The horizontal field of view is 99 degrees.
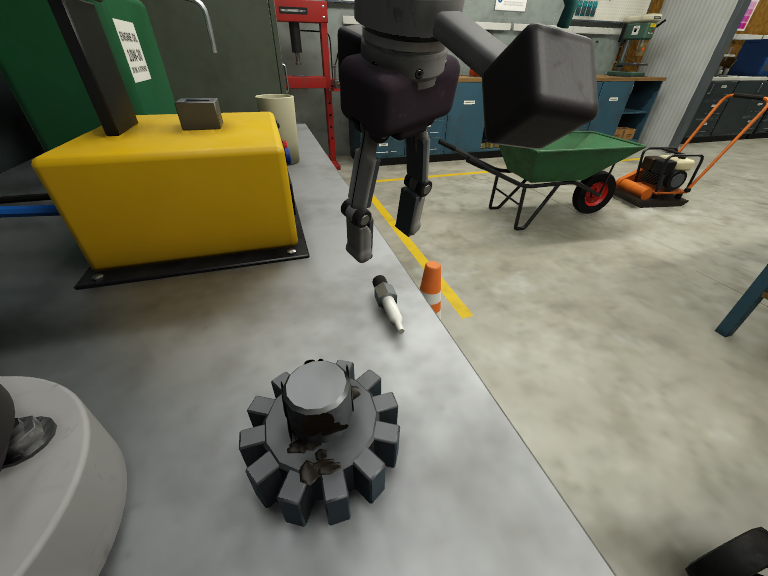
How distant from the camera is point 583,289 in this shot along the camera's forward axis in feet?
6.321

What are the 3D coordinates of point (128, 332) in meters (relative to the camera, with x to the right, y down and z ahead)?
(-0.226, 0.039, 0.292)

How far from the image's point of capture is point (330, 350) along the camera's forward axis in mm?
278

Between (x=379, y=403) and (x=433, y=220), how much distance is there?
2603mm

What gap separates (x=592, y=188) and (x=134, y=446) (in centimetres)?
326.9

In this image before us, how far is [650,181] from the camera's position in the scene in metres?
3.023

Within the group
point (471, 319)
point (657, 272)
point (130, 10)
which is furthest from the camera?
point (657, 272)

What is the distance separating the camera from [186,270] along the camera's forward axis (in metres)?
0.367

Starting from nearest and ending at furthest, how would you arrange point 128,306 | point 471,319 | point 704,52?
point 128,306 < point 471,319 < point 704,52

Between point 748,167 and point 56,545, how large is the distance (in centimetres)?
642.2

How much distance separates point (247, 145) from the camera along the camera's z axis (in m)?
0.341

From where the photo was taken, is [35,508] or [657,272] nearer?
[35,508]

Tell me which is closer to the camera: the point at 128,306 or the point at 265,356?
the point at 265,356

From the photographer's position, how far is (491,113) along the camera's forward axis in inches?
3.98

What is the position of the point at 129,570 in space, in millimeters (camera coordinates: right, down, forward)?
(-122, 136, 159)

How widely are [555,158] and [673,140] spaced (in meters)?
3.978

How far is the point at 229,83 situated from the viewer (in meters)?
1.190

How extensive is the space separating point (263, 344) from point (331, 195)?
365 millimetres

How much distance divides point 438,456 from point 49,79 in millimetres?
895

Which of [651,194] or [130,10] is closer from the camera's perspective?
[130,10]

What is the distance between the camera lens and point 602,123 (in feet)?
14.806

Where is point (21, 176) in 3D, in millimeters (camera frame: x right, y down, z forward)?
(-703, -216, 641)

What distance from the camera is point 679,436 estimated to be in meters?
1.185
